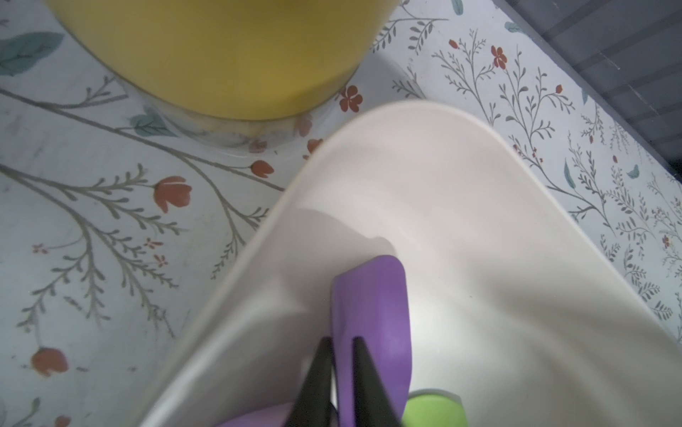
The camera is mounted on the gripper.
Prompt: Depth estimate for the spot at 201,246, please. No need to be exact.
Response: That's 11 cm.

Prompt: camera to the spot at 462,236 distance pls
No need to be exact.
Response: 12 cm or so.

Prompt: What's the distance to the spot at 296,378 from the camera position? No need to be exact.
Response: Estimated at 12 cm.

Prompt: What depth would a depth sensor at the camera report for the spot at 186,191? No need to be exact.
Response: Its depth is about 11 cm.

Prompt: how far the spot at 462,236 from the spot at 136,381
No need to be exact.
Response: Around 16 cm, point to point.

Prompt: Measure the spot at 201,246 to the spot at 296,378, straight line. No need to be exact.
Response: About 8 cm, straight-line.

